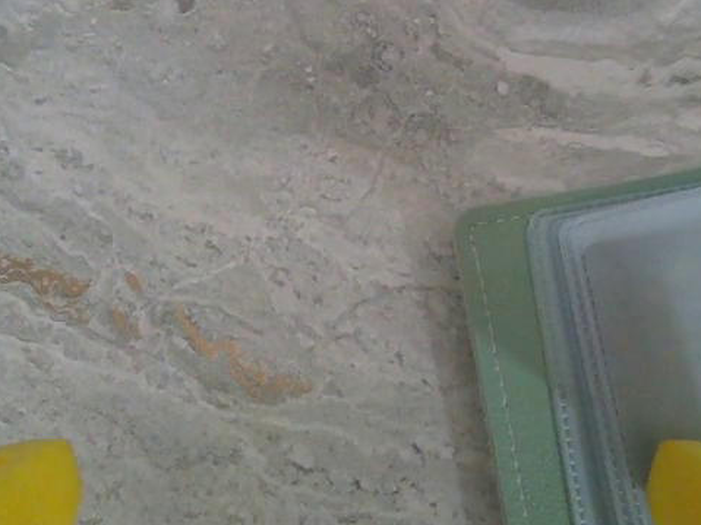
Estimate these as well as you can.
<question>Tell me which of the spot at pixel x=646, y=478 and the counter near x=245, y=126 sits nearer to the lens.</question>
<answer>The spot at pixel x=646, y=478</answer>
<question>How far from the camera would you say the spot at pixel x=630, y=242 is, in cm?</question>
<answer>10.3 centimetres</answer>
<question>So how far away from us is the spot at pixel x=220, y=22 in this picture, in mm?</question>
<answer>128 millimetres</answer>
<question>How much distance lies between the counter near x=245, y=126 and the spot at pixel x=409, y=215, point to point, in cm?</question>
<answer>4.1 centimetres</answer>
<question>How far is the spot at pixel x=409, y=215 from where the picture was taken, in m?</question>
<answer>0.118 metres</answer>
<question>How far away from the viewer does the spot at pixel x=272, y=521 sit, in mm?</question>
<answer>117 millimetres</answer>
